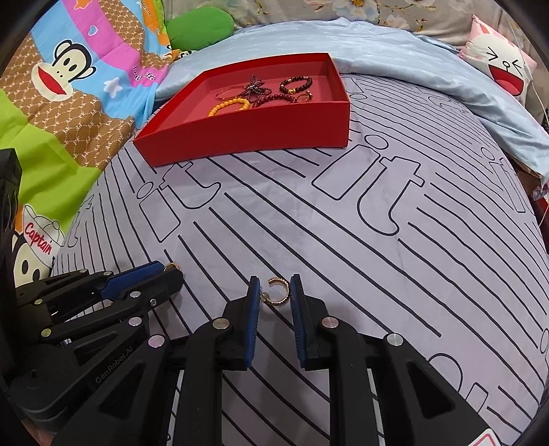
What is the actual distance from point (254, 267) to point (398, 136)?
203mm

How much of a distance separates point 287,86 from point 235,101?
90 millimetres

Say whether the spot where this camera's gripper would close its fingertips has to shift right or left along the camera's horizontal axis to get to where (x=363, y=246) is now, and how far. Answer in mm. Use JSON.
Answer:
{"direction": "right", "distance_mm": 60}

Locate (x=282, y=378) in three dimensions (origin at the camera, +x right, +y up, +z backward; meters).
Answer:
(0.004, -0.088, -0.105)

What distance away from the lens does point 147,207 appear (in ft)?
0.658

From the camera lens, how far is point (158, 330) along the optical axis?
0.131 metres

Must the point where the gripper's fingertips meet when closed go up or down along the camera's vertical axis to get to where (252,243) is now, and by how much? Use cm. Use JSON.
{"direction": "up", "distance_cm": 2.7}

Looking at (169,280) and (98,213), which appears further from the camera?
(98,213)

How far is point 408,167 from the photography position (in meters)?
0.166

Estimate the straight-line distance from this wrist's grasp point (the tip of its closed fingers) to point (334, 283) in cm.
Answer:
3.7

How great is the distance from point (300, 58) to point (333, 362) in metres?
0.415

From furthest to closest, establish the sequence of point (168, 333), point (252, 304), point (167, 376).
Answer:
point (168, 333) > point (252, 304) > point (167, 376)

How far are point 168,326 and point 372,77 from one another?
46.2 centimetres

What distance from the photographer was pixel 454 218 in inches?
5.17

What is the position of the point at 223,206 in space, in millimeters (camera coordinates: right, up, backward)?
(-45, 21, -179)

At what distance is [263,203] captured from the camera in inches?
6.78

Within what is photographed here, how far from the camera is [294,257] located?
145 millimetres

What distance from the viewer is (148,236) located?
17.9 cm

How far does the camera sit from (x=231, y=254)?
6.09 inches

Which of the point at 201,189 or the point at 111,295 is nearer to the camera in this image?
the point at 111,295

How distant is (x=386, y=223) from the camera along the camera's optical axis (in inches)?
5.64

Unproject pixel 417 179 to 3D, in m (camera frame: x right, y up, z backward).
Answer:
(0.128, 0.047, -0.157)

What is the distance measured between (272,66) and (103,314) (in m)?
0.417

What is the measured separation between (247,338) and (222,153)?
0.628 ft

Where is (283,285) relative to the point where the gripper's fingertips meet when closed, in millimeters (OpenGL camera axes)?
(4, 1, -7)

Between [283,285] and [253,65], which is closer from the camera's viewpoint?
[283,285]

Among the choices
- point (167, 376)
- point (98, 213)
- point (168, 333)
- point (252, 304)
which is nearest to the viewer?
point (167, 376)
